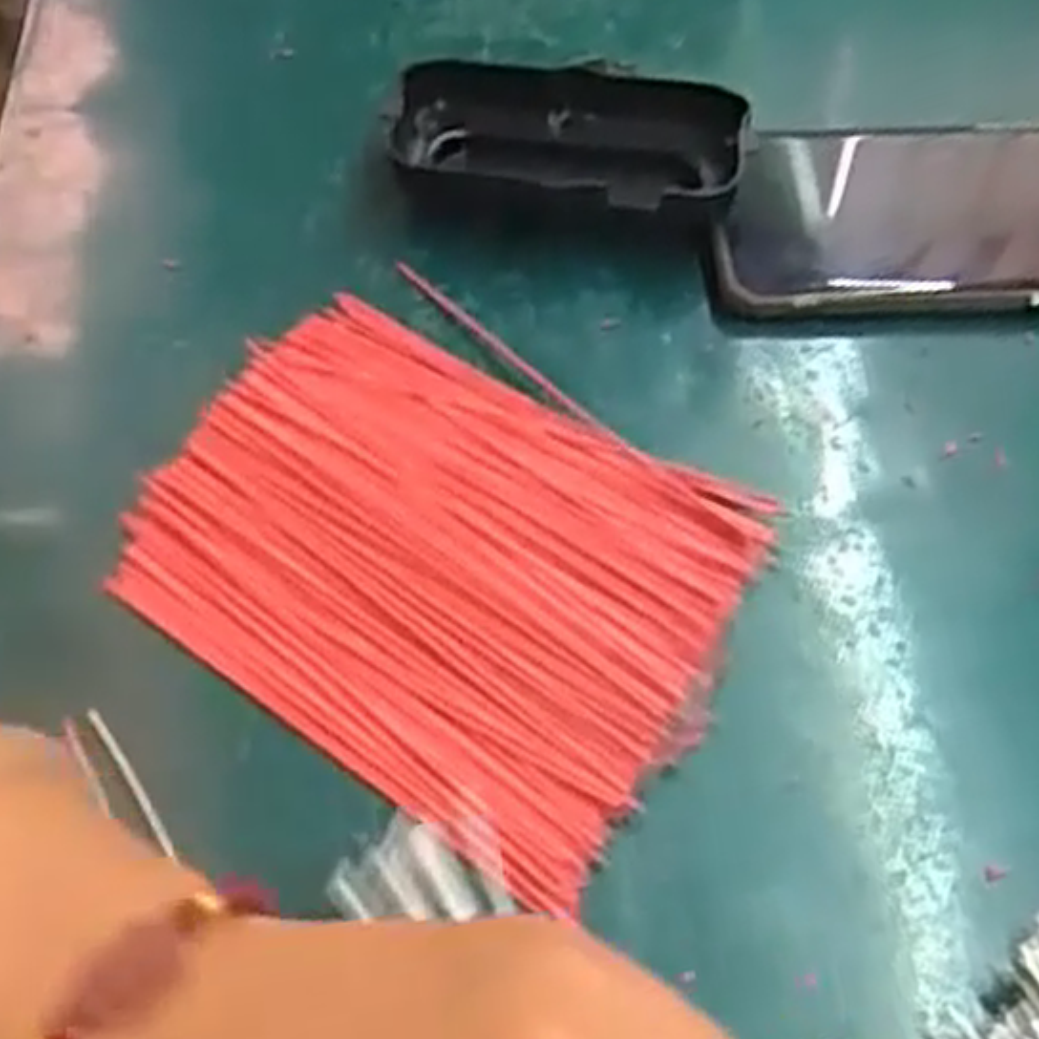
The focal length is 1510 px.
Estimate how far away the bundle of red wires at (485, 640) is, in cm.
38.5
